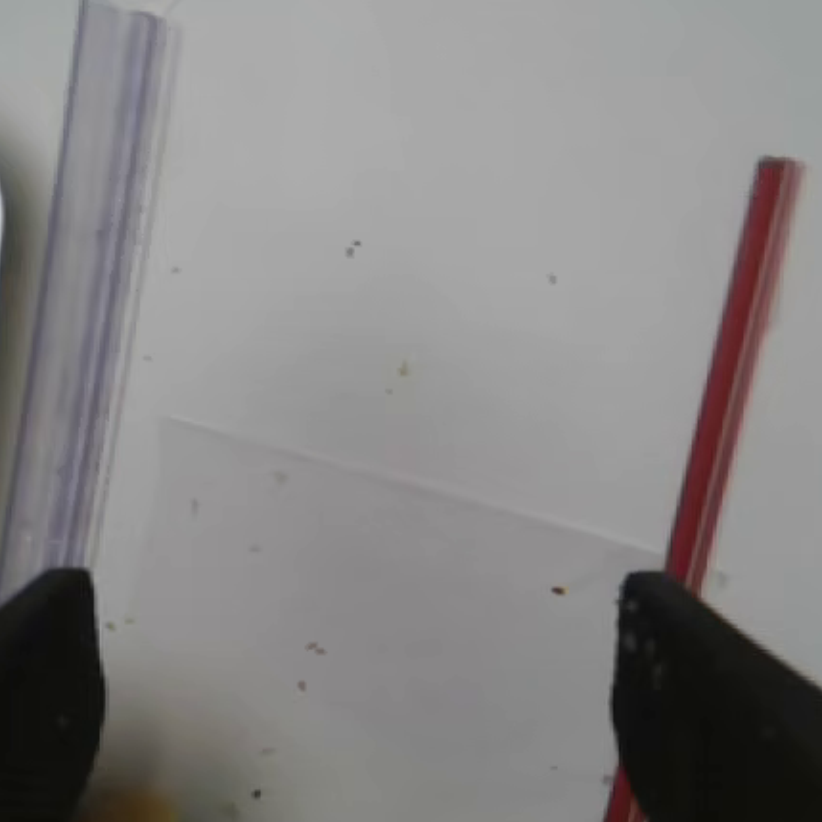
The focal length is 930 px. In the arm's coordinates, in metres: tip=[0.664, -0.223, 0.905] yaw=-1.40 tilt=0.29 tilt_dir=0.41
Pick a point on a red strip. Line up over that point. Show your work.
Red strip: pixel (769, 211)
Where the gripper would land: (390, 462)
Offset right in the image ≈ 0.097 m
Offset up in the image ≈ 0.067 m
Image right, in the arm's axes = (cos(yaw), sin(yaw)) = (cos(-1.40), sin(-1.40)) = (0.170, -0.985)
Image up, in the arm's axes = (-sin(yaw), cos(yaw)) = (0.985, 0.170)
Move = offset right × image right + offset up × image up = 0.097 × (0.170, -0.985) + 0.067 × (0.985, 0.170) = (0.082, -0.084) m
Target = tip + move = (0.664, -0.223) + (0.082, -0.084) = (0.746, -0.307) m
Length of the move = √(0.082² + (-0.084)²) = 0.117 m
Lined up before moving (within 0.02 m)? 0.117 ≥ 0.02, so no
